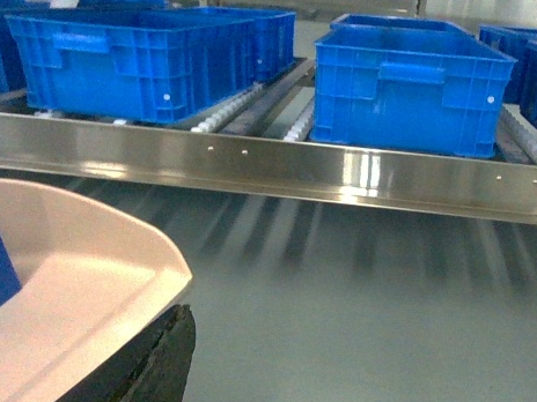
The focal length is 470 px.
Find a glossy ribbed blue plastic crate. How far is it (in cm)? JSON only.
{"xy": [149, 67], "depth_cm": 79.5}
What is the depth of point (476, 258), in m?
1.19
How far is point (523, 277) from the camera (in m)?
1.15
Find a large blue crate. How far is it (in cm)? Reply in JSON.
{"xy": [417, 90], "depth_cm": 74.0}
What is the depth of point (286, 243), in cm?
118.5
